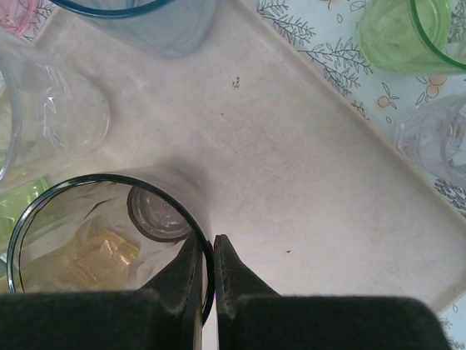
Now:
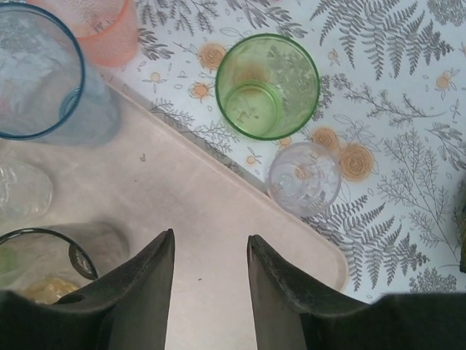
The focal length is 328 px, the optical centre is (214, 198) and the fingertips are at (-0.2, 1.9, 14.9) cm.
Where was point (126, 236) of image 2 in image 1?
[203, 186]
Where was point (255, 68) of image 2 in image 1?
out of view
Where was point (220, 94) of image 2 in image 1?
out of view
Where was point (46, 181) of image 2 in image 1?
[102, 101]
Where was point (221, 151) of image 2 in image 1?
[345, 84]
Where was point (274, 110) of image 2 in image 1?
[434, 29]
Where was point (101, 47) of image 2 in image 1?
out of view
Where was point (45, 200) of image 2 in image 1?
[101, 128]
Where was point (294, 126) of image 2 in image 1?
out of view
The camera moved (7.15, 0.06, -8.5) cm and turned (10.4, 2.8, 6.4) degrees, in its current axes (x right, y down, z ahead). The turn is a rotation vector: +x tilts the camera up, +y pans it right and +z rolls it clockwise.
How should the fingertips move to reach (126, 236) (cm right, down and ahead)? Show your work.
Same point in image 1: (203, 186)
Lens distortion: small
With the camera's turn undone = (203, 186) rotated by (-10.4, -2.8, -6.4) degrees = (189, 248)
Disparity in x = 189 - 126 = 63 px
Pixels from centre = 189 - 214 = -25 px
Depth = (focal length × move right - pixels from centre × move ahead) / disparity = (328 × 7.15 - (-25) × (-8.5)) / 63 = (2345.2 - 212.5) / 63 = 2132.7 / 63 = 33.9 cm
Right of the camera = (x - centre x) × depth / focal length = (126 - 214) × 33.9 / 328 = -9.1 cm
Down from the camera = (y - centre y) × depth / focal length = (236 - 198) × 33.9 / 328 = 3.9 cm
Offset = (right, down, depth) - fingertips = (-9.1, 3.9, 33.9) - (-0.2, 1.9, 14.9) = (-8.9, 2.0, 19.0) cm
Between the fingers? no
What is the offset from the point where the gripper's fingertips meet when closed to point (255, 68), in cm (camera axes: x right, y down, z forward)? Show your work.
Same point in image 1: out of view, so can't triangulate
Depth by eye ≈ 32.4 cm
Right of the camera = (x - centre x) × depth / focal length = (255 - 214) × 32.4 / 328 = 4.0 cm
Down from the camera = (y - centre y) × depth / focal length = (68 - 198) × 32.4 / 328 = -12.8 cm
Offset = (right, down, depth) - fingertips = (4.0, -12.8, 32.4) - (-0.2, 1.9, 14.9) = (4.2, -14.7, 17.5) cm
Between the fingers? no
